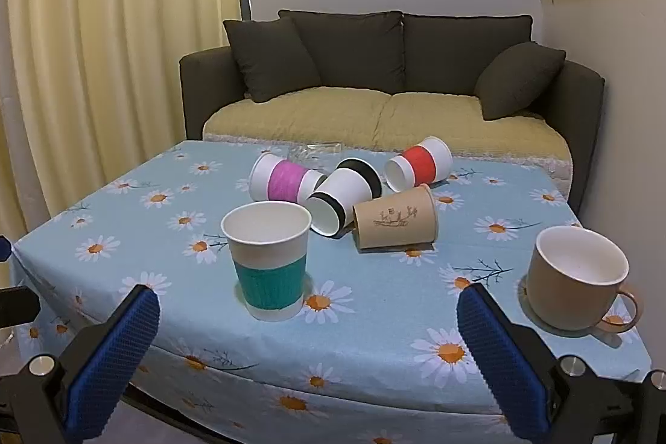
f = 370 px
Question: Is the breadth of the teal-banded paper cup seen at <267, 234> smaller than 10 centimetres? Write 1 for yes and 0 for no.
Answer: 1

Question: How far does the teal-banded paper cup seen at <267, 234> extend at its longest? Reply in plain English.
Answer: 10.6 centimetres, roughly.

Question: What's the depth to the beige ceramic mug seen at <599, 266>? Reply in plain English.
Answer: Looks like 25.7 centimetres.

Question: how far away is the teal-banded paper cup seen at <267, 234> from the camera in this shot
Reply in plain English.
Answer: I'd estimate 30.4 centimetres.

